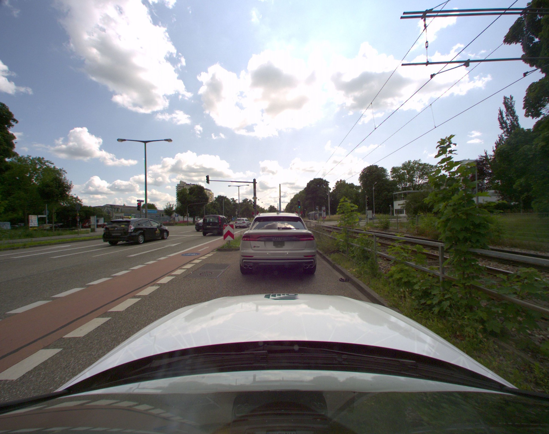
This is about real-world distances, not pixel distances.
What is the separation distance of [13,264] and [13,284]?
3791 mm

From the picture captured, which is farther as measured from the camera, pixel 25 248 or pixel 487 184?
pixel 487 184

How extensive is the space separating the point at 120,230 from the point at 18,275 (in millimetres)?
6041

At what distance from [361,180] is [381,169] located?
8.05 m

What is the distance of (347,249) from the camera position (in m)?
6.99

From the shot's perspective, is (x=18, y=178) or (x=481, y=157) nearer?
(x=481, y=157)

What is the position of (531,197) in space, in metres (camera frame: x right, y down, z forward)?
(13.31, -0.94, 10.81)

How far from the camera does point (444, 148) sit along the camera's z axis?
9.62ft

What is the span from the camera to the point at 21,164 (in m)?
44.9

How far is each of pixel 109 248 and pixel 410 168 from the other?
81.3m

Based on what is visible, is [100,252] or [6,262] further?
[100,252]

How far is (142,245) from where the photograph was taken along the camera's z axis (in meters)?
11.9

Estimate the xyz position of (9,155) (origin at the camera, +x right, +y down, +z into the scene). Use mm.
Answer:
(-21154, -4673, 16128)

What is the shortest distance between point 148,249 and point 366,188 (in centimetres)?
7460

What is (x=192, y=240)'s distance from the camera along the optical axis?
14.3m

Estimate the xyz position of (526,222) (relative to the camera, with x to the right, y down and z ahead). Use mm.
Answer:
(14666, 412, 12162)

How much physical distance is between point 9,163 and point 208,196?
1856 inches

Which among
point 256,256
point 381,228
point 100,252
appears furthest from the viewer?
point 381,228

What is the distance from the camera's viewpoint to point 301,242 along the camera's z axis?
482cm

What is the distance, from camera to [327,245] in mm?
8072

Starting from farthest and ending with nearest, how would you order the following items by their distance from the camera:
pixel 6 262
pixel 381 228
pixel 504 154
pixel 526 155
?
pixel 381 228 → pixel 504 154 → pixel 526 155 → pixel 6 262

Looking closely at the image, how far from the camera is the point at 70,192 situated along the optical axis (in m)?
24.6

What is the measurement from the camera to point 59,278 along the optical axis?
208 inches
